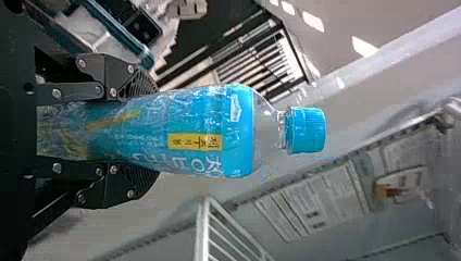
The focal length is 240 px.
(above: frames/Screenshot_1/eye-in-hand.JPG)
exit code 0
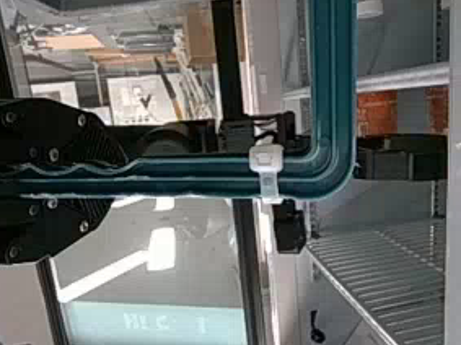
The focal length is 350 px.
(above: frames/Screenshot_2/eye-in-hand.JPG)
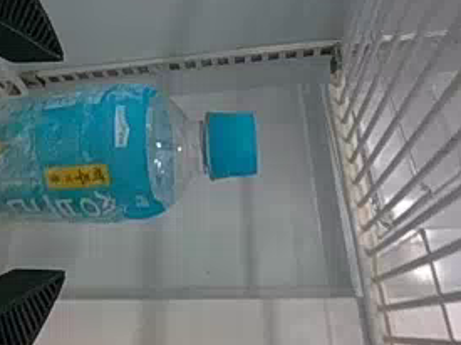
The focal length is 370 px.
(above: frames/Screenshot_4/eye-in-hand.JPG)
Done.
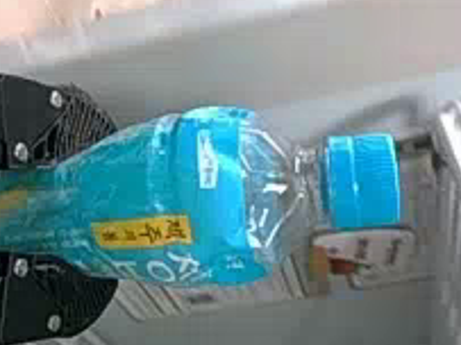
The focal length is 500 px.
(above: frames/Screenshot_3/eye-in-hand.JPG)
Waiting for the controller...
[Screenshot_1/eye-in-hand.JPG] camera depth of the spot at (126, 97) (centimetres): 14.7
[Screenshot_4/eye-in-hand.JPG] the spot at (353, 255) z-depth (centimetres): 27.7
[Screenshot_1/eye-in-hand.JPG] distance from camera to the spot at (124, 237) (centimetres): 35.2
